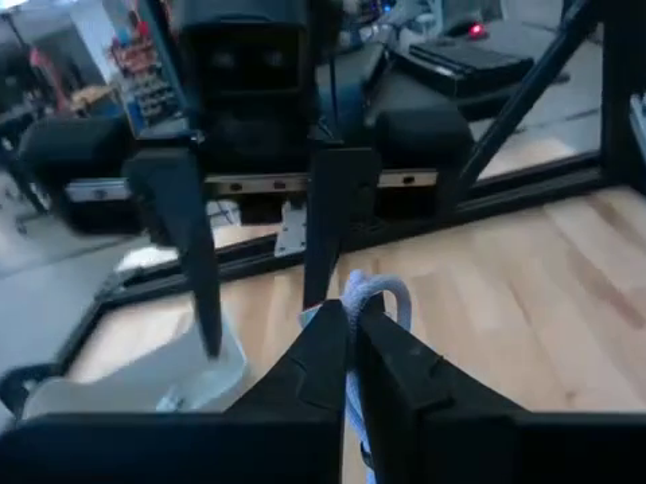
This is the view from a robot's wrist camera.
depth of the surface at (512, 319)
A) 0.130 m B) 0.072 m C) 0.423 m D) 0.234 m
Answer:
C
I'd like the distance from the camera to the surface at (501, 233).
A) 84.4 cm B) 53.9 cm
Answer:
B
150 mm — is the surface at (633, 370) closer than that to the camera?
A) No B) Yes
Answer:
A
